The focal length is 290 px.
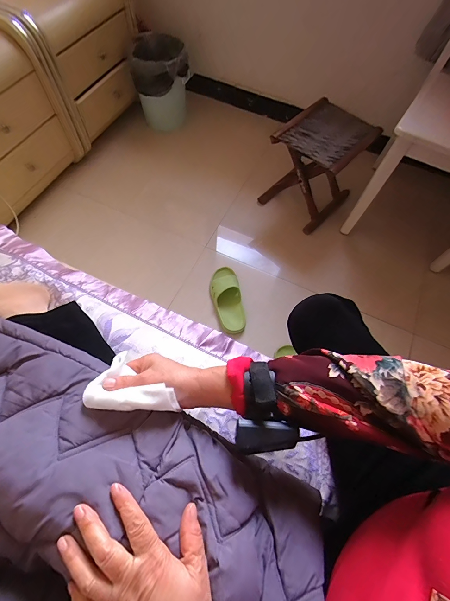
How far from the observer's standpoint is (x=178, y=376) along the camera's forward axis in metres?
0.351

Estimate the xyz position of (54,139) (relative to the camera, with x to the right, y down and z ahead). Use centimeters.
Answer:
(-61.3, -57.8, 103.8)

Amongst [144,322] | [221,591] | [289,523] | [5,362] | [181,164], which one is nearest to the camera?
[221,591]

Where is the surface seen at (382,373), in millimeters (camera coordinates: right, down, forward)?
(159, 73, 293)

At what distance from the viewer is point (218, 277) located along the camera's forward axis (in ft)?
3.248

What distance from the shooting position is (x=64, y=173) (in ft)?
3.886

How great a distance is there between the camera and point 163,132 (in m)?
1.361

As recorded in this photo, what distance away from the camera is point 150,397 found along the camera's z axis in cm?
32.7

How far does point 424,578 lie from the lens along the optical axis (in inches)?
8.45

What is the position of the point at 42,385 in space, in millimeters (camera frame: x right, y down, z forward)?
(-232, 108, 368)

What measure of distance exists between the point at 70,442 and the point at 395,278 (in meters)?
1.271

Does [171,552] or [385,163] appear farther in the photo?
[385,163]

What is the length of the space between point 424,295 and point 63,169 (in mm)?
1553

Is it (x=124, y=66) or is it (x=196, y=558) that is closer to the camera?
(x=196, y=558)

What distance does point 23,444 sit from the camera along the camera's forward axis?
0.315m

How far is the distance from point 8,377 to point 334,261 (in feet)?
3.963

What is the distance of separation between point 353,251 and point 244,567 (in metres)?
1.126

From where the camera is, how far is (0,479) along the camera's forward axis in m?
0.295

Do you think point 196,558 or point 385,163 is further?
point 385,163

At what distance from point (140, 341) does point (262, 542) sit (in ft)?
1.103

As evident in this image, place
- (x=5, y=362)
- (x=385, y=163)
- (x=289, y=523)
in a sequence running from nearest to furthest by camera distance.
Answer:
1. (x=289, y=523)
2. (x=5, y=362)
3. (x=385, y=163)

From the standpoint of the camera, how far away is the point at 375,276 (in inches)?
48.33

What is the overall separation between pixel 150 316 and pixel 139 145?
1118 millimetres
